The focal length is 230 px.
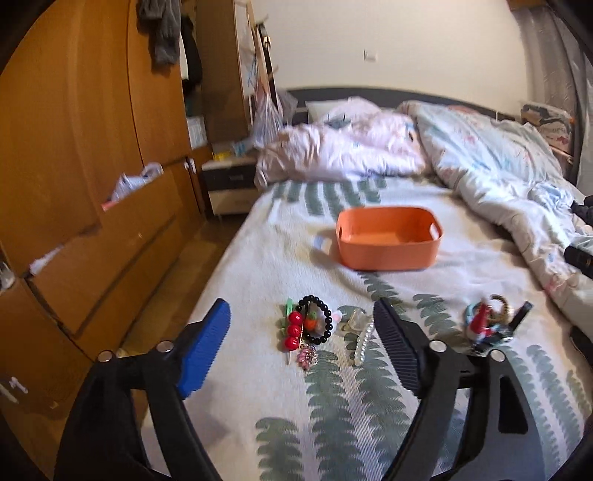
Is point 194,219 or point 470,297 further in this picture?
point 194,219

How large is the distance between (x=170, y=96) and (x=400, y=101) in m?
1.469

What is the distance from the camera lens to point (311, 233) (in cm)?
51.0

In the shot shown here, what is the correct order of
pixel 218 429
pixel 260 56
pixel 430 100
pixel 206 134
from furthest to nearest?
pixel 206 134, pixel 430 100, pixel 260 56, pixel 218 429

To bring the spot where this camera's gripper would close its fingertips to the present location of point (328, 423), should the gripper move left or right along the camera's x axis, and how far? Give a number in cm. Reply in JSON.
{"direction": "right", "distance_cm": 3.4}

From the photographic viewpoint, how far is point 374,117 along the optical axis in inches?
36.61

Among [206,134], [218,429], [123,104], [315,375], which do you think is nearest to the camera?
[218,429]

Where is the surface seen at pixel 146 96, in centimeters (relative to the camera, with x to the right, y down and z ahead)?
(-77.5, -74.7, 80.7)

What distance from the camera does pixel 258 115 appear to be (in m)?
1.119

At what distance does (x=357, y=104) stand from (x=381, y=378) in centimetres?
128.8

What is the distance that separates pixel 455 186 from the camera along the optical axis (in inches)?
25.30

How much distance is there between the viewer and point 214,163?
1384 mm

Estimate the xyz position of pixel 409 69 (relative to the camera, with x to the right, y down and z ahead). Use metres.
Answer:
(0.796, -1.228, 1.139)

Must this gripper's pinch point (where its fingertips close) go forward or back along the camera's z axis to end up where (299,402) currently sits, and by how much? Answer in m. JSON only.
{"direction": "forward", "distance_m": 0.083}

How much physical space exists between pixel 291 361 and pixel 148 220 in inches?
32.77

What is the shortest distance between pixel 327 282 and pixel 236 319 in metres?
0.164

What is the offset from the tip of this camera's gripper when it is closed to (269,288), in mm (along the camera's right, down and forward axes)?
(-47, 43, 247)

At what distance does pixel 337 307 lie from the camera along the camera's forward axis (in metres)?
0.337

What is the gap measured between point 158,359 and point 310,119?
145.9 cm

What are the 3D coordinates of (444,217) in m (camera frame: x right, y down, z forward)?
(0.399, -0.065, 0.528)

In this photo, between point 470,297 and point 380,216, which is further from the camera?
point 380,216

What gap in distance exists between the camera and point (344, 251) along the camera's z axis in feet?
1.303

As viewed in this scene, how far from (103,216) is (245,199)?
38.33 inches

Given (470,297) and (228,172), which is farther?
(228,172)

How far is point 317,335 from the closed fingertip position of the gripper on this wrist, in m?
0.180

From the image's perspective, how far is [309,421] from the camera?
19.2cm

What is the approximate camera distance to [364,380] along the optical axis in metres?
0.231
